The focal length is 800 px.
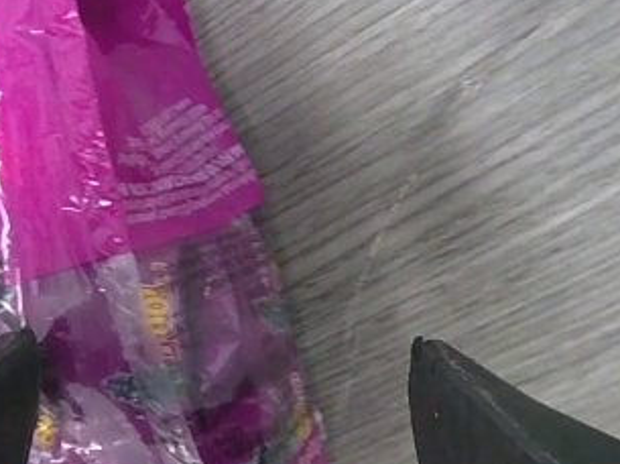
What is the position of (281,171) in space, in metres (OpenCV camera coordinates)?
(-0.007, -0.014, 0.183)

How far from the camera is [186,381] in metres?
0.142

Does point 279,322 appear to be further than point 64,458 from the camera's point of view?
Yes

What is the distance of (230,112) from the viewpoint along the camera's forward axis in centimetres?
18.3

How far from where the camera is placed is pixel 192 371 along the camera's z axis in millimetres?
143

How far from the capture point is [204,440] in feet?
0.470

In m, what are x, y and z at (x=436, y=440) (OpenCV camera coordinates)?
(0.021, 0.035, 0.135)

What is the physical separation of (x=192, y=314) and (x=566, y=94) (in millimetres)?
88

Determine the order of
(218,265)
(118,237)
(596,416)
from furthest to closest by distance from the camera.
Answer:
(596,416), (218,265), (118,237)

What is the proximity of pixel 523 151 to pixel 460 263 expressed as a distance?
0.089 feet

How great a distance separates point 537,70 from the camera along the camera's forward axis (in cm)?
16.8

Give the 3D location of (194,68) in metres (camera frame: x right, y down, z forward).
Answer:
(-0.026, -0.035, 0.173)

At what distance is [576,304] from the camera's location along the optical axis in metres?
0.174

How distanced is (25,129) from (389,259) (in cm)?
8.5

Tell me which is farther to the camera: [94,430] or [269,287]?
[269,287]

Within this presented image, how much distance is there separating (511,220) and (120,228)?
0.085 metres

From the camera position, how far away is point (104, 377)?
13.8 cm

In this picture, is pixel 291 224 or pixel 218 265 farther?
pixel 291 224

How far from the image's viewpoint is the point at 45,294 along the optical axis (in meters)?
0.136

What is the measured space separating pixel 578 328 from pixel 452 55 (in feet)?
0.209

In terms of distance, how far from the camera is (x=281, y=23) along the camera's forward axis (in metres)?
0.178

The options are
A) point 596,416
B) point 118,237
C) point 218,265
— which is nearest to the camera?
point 118,237

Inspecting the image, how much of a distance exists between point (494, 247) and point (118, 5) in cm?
9.4
